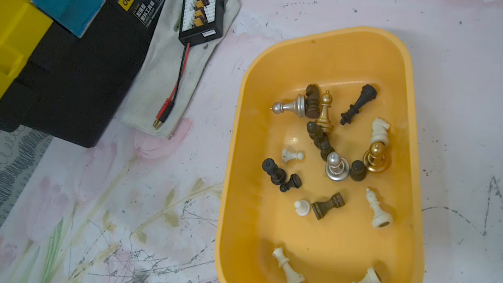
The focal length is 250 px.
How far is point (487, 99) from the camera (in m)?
0.245
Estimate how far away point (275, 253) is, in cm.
25.5
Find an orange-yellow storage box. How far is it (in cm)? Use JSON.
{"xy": [334, 61], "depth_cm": 27.6}
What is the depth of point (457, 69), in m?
0.263
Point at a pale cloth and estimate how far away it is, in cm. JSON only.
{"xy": [171, 77], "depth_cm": 39.4}
